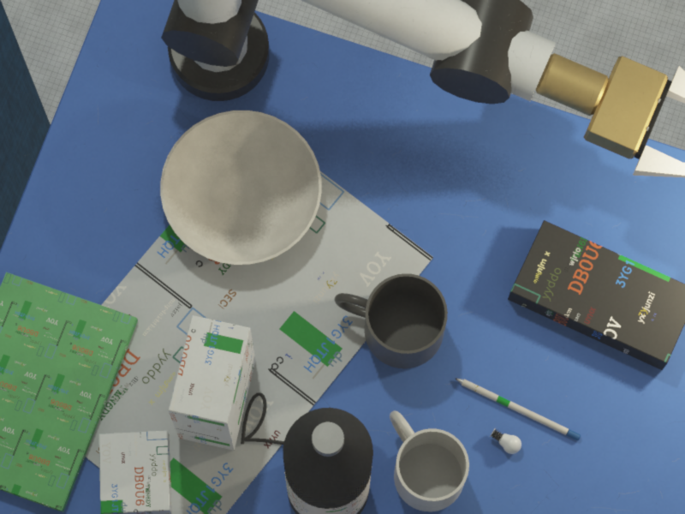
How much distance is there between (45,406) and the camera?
228.0cm

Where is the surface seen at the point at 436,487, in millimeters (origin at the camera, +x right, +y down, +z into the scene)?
(101, 248, 2273)

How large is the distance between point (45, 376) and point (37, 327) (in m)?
0.055

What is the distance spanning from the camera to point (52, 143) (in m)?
2.375

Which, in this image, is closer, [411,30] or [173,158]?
[411,30]

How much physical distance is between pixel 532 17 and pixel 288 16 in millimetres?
1226

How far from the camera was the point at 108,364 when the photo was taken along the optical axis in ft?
7.519

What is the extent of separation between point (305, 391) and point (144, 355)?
181mm

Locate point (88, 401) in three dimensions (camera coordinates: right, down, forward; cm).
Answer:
(-27.4, 15.6, 228.1)

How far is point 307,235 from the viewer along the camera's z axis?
2346 millimetres

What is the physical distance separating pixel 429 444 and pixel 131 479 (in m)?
0.323

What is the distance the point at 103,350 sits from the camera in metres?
2.296

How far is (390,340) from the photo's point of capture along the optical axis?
7.584ft

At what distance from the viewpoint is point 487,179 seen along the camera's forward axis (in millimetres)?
2367

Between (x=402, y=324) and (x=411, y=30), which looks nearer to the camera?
(x=411, y=30)

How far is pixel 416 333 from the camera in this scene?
231.4 centimetres
